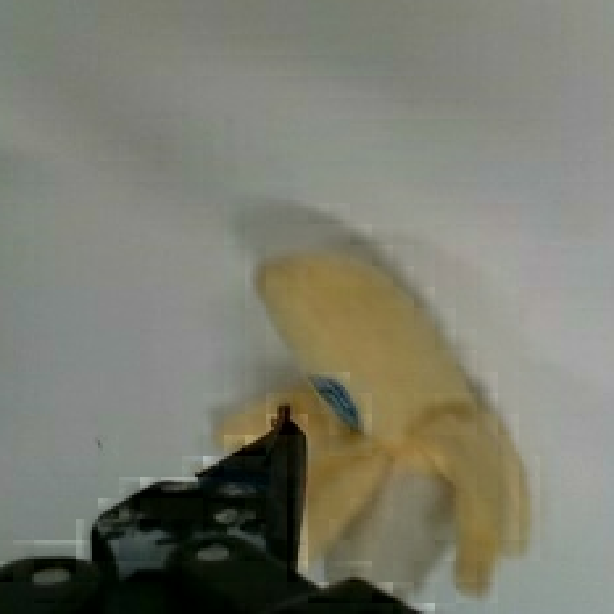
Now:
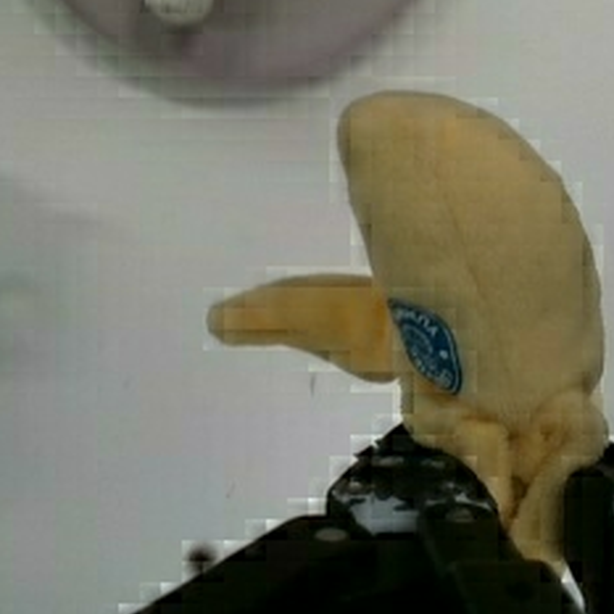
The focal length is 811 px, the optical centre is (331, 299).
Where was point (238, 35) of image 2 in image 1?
out of view
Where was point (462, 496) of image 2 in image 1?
on the gripper
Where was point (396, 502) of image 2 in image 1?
on the gripper
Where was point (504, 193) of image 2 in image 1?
moved
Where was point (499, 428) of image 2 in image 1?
moved
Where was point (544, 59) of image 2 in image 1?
out of view
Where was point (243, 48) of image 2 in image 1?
out of view
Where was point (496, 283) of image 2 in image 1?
moved
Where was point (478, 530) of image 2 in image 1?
on the gripper
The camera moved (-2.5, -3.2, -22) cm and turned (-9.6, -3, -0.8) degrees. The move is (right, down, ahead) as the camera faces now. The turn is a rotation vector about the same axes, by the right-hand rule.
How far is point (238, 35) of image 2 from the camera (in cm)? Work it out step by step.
Match in image 1: out of view, so can't triangulate
Depth ≈ 42.0 cm
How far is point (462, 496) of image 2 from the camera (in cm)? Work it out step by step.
Match in image 1: it moves with the camera, so can't triangulate
Depth ≈ 12.3 cm
